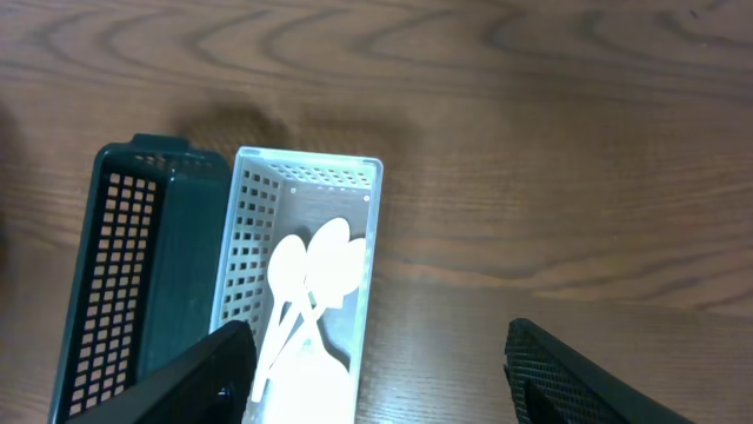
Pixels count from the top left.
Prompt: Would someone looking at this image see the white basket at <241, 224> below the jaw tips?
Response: no

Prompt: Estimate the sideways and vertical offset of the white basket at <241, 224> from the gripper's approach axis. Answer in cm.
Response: left: 11.5 cm, down: 7.7 cm

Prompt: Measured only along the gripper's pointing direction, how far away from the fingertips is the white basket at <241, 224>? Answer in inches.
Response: 8.8 in

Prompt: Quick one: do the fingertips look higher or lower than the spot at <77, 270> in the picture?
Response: lower

